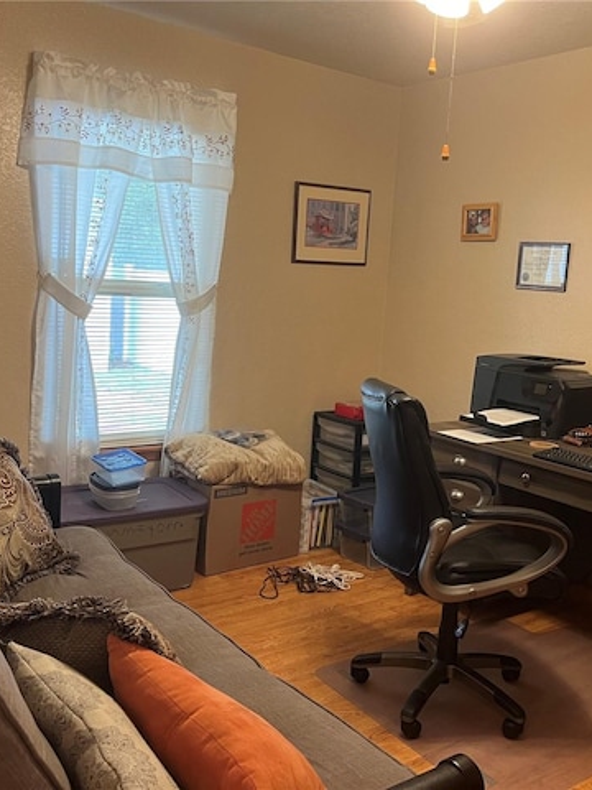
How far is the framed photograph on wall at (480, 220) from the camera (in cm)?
390.1
